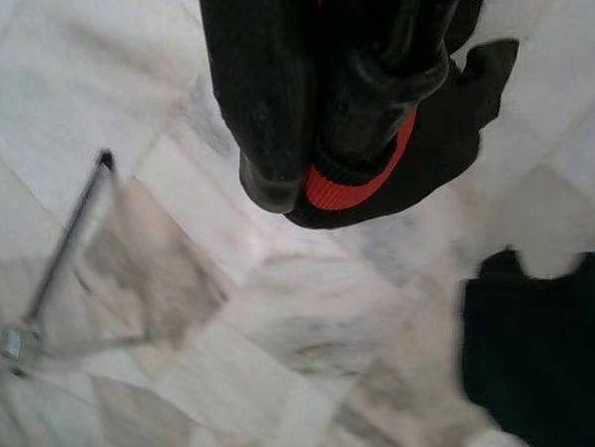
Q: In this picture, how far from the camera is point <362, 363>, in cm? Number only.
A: 83.8
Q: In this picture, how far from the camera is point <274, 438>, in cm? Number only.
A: 94.4
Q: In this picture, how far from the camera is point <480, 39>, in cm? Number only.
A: 59.5
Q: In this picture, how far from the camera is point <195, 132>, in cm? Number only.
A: 70.9
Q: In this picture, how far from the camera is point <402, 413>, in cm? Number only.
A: 87.0
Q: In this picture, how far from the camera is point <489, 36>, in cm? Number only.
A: 59.3
